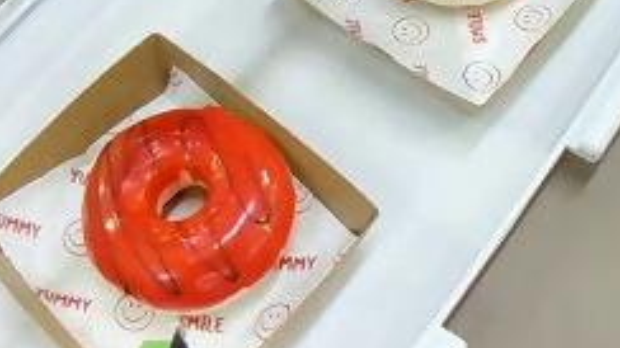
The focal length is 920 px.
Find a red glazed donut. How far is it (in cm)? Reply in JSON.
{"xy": [186, 262], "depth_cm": 35.8}
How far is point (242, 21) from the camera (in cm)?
45.9
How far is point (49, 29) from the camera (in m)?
0.46
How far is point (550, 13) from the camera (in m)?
0.46
